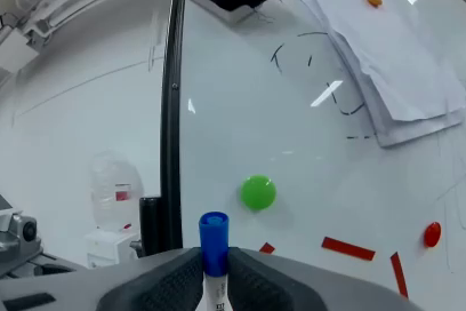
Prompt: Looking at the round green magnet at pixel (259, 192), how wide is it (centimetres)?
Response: 3.0 centimetres

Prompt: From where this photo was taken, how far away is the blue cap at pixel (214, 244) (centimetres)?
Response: 9.9 centimetres

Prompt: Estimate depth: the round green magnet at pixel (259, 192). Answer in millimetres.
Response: 139 millimetres

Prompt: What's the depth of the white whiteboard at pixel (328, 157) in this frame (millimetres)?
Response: 142 millimetres

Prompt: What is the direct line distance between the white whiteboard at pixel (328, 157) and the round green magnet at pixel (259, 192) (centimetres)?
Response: 7.3 centimetres

